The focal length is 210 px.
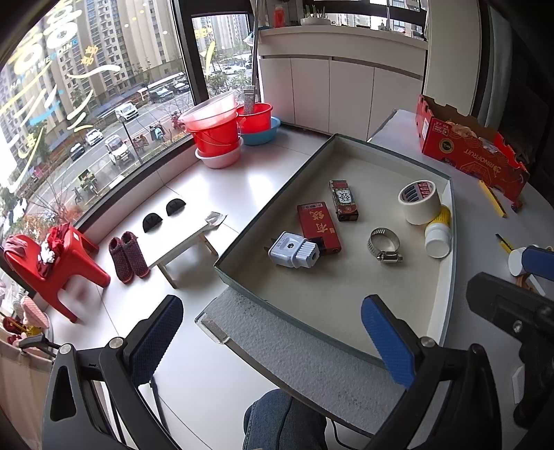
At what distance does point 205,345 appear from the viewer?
0.66 m

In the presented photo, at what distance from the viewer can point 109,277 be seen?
866mm

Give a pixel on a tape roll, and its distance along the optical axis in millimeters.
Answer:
(420, 201), 188 millimeters

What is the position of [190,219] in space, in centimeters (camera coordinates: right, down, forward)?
(-31.1, -6.3, 77.5)

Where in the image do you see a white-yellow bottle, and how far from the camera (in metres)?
(439, 232), 0.178 metres

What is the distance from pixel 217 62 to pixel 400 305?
67.47 inches

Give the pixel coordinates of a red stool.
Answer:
(59,263)

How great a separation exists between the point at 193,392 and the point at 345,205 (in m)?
0.74

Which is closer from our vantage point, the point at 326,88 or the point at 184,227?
the point at 184,227

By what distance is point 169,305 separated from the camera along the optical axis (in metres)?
0.09

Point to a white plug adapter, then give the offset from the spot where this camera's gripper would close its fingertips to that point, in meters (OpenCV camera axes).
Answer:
[293,250], offset (0.019, -0.022, 0.060)

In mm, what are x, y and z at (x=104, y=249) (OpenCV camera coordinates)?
(-1008, 81, 991)

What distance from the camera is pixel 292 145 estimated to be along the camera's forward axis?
1395 millimetres

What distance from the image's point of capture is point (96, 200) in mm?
1001

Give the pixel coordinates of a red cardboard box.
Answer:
(474, 145)

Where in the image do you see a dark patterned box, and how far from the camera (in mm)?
(343,200), 242 mm

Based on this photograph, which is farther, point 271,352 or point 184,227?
point 184,227

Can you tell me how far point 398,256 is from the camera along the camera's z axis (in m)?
0.19

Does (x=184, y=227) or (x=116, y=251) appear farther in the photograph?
(x=116, y=251)

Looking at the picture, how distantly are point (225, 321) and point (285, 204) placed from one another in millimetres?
144

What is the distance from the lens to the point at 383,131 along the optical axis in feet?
1.30

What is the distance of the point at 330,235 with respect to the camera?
211mm

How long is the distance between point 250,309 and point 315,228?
105 millimetres
